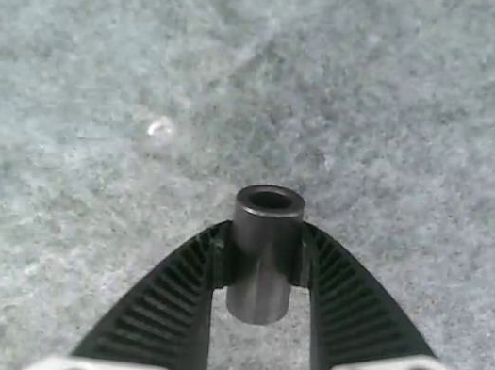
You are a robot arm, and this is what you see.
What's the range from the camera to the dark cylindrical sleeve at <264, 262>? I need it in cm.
About 11.2 centimeters.
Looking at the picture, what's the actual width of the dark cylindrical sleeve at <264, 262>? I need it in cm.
Around 1.8 centimeters, I'd say.
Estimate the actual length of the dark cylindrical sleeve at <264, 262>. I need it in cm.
Roughly 3.9 centimeters.
